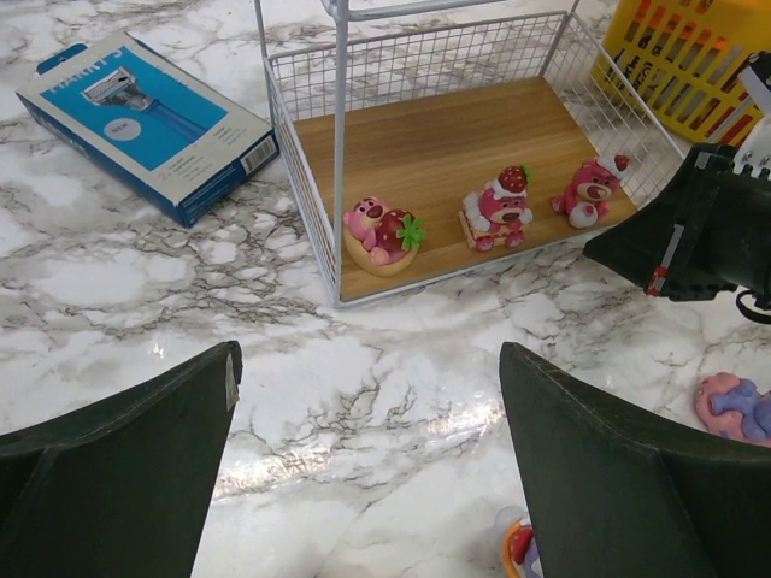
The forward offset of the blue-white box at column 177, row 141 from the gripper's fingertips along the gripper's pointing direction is 11 in.
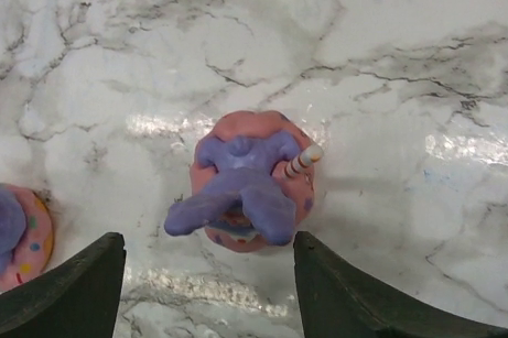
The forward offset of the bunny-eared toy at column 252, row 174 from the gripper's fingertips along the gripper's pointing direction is 1 in.
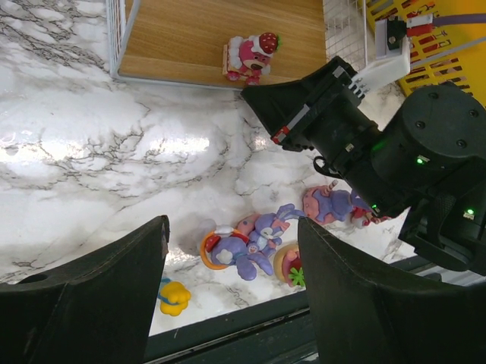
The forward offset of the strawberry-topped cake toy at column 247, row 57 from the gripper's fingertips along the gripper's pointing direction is 9 in.
